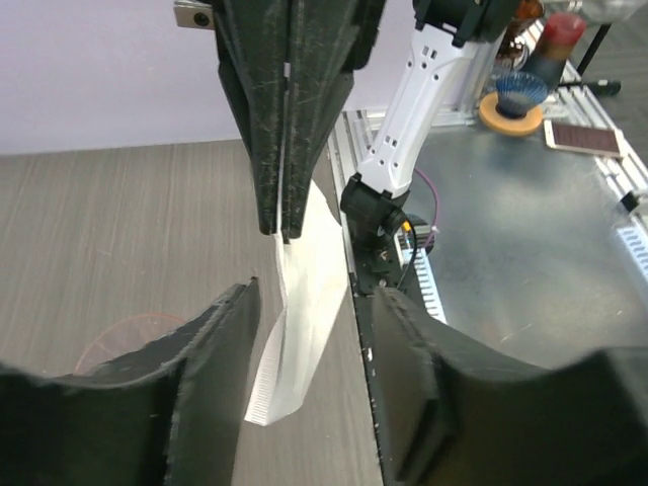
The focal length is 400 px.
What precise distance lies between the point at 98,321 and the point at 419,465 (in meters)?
0.607

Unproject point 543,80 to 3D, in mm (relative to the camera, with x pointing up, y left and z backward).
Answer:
(328, -435, -784)

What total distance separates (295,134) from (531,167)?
752 mm

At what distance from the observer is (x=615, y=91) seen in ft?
7.017

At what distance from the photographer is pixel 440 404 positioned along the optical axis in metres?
0.068

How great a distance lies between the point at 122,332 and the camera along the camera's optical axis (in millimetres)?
566

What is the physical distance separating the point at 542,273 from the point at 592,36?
169.1 centimetres

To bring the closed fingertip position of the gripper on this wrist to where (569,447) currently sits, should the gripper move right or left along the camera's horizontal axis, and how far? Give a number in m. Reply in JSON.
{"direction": "right", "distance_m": 0.028}

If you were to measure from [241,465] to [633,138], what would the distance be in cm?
235.3

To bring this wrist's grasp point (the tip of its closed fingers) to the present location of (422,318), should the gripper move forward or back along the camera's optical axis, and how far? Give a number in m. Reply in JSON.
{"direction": "back", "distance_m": 0.041}

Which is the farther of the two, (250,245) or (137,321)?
(250,245)

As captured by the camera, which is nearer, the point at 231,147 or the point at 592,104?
the point at 231,147

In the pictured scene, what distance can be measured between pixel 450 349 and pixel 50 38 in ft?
2.541

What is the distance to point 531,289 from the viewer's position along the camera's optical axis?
612 millimetres

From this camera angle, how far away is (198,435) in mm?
75

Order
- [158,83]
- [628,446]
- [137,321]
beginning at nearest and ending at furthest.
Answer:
1. [628,446]
2. [137,321]
3. [158,83]

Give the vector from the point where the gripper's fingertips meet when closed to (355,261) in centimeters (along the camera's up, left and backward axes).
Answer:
(-0.8, -5.2, -47.3)

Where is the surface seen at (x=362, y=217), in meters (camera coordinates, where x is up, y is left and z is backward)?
(0.037, -0.051, -0.536)

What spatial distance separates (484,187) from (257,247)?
1.371 feet

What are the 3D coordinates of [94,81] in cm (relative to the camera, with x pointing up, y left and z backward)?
(27.9, 39.3, -67.1)

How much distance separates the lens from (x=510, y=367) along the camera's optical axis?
73 mm

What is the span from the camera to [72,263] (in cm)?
62.4

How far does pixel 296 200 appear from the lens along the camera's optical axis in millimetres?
123

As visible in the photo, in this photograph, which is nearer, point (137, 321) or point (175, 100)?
point (137, 321)

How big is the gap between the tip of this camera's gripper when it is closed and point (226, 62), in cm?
9.5

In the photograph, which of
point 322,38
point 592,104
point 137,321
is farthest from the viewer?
point 592,104

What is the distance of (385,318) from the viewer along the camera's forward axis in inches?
4.66
